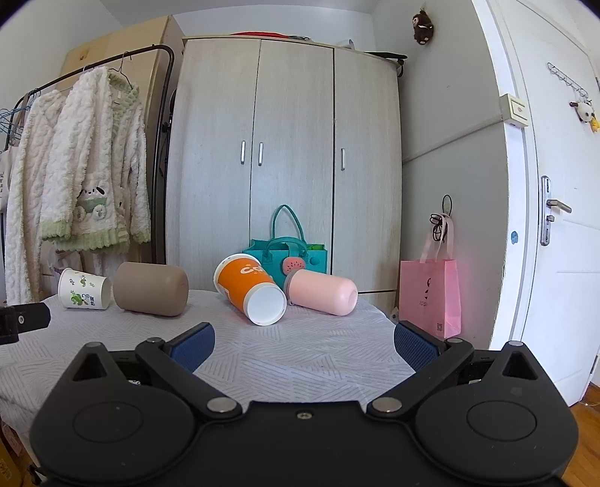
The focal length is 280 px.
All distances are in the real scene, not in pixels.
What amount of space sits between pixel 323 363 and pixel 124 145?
105.2 cm

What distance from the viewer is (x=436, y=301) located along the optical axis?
86.5cm

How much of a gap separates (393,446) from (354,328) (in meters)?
0.344

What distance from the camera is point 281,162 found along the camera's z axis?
1.098 metres

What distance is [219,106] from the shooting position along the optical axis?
1.002 metres

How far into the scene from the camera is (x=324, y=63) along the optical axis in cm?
106.5

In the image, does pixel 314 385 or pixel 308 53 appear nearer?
pixel 314 385

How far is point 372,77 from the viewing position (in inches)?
44.30

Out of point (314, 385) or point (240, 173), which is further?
point (240, 173)

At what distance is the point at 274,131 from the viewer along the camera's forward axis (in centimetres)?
107.2

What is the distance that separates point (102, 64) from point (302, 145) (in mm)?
952

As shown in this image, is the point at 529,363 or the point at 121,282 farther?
the point at 121,282

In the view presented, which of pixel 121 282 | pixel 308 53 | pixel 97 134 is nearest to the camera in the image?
pixel 121 282

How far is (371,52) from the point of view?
111.4cm

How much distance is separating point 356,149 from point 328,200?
0.274m

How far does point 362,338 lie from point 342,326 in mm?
47

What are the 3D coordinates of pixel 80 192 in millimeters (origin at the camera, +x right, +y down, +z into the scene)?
(-679, -211, 636)

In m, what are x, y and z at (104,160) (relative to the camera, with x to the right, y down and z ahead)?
(-0.628, -0.321, 0.682)

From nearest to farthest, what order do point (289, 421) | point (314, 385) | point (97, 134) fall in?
1. point (289, 421)
2. point (314, 385)
3. point (97, 134)

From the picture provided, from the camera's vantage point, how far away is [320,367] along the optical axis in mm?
266

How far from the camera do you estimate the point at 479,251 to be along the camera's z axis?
748mm

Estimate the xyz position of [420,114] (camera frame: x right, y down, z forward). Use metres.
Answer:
(0.538, -0.667, 1.063)

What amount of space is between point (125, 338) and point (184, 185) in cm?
88.2
